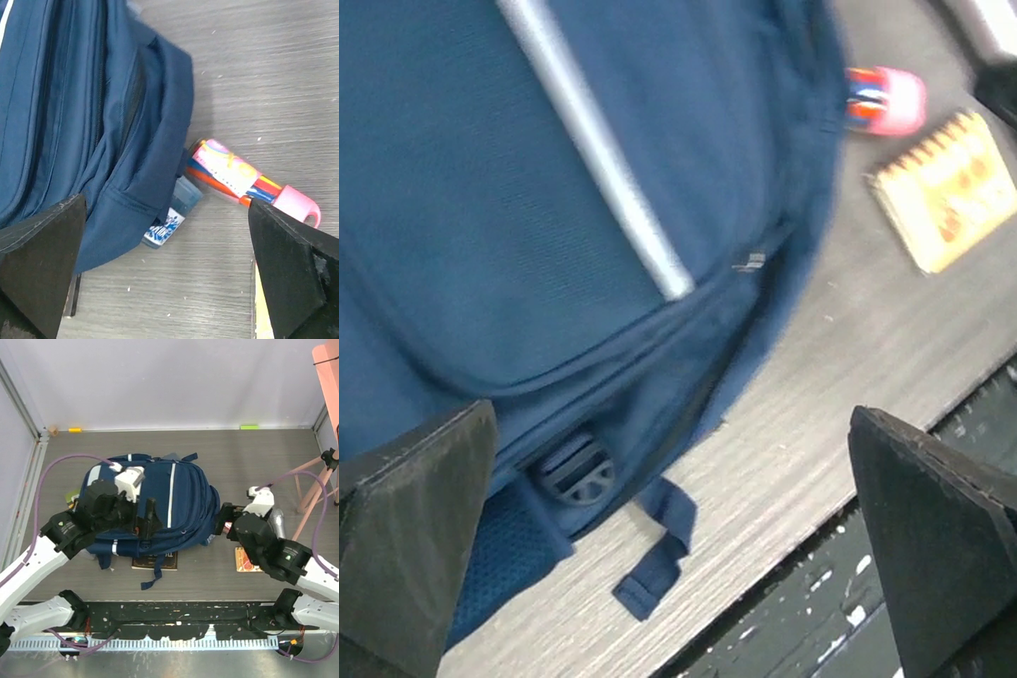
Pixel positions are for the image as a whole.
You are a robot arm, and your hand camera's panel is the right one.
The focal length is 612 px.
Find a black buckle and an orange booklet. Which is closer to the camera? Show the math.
Black buckle: at (576, 472), depth: about 26.3 cm
Orange booklet: at (948, 191), depth: about 44.7 cm
Compare the depths: 26.3 < 44.7
Closer: black buckle
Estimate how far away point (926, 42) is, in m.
0.464
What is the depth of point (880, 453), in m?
0.126
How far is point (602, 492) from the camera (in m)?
0.263
